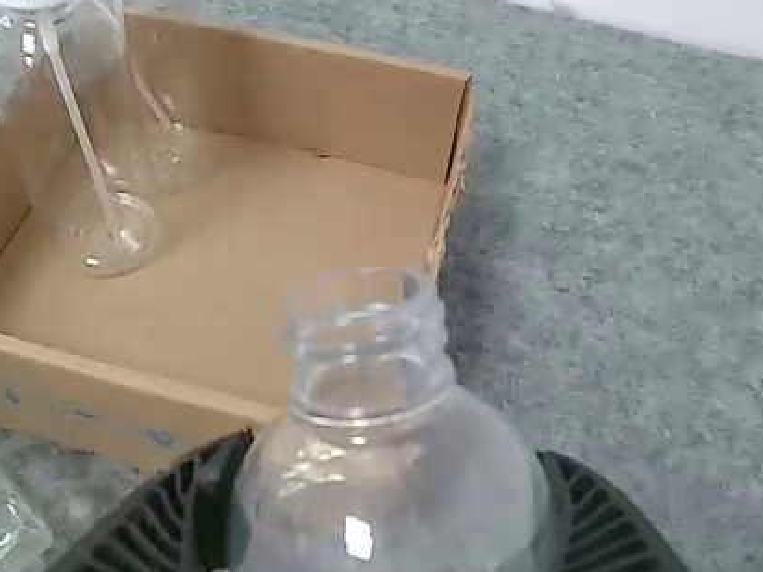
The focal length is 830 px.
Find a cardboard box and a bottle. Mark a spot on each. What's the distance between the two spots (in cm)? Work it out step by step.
Cardboard box: at (299, 147), depth ~ 35.0 cm
Bottle: at (393, 519), depth ~ 10.5 cm
Offset across the image ~ 9.7 cm
Depth offset = 35.0 - 10.5 = 24.5 cm
Straight-line distance = sqrt(offset across the image**2 + depth offset**2) = sqrt(9.7**2 + 24.5**2) = 26.4 cm
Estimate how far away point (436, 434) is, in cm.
11.1
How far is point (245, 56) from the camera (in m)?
0.320
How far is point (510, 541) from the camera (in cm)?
10.6
